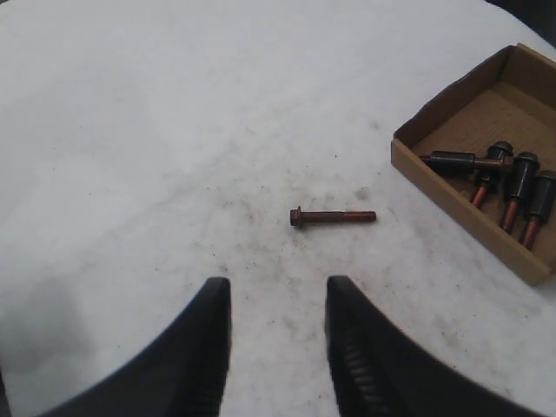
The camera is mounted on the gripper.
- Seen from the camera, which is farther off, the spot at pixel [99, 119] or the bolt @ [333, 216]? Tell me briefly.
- The spot at pixel [99, 119], by depth.
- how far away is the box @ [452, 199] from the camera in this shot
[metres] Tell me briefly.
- The depth is 0.333 metres.
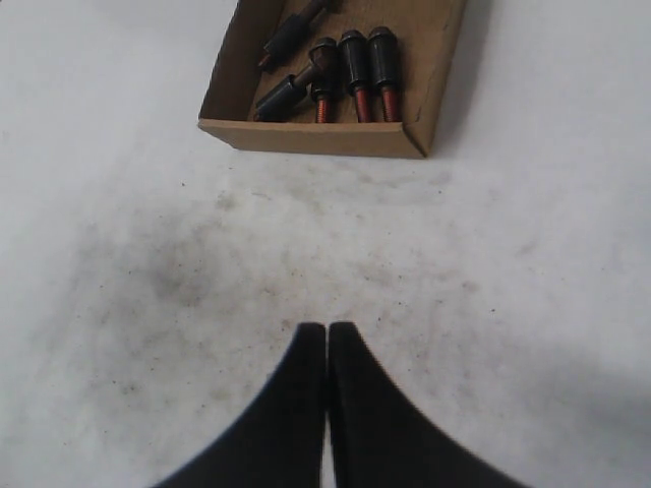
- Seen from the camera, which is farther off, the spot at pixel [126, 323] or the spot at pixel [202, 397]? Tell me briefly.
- The spot at pixel [126, 323], by depth.
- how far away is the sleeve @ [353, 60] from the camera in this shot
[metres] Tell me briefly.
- The depth is 0.316 metres.
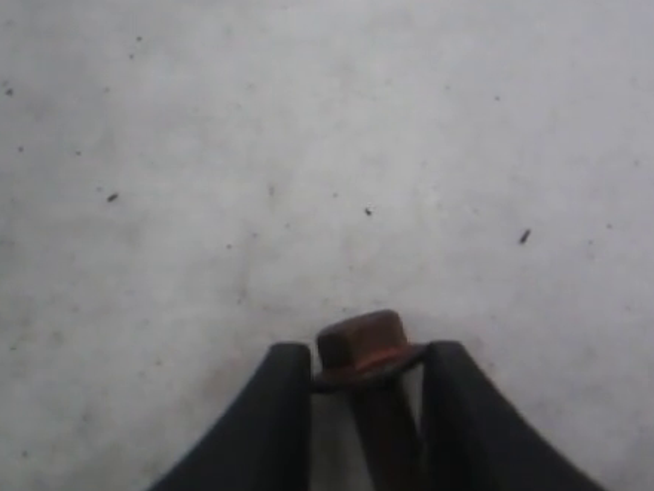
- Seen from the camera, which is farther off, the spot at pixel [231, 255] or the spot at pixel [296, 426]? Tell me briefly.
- The spot at pixel [231, 255], by depth.
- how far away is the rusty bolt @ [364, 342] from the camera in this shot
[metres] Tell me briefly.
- The depth is 0.122 metres.
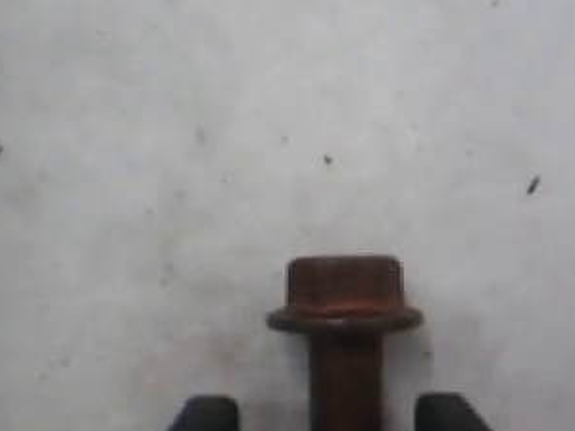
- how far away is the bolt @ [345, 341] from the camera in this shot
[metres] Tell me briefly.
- The depth is 0.119 metres.
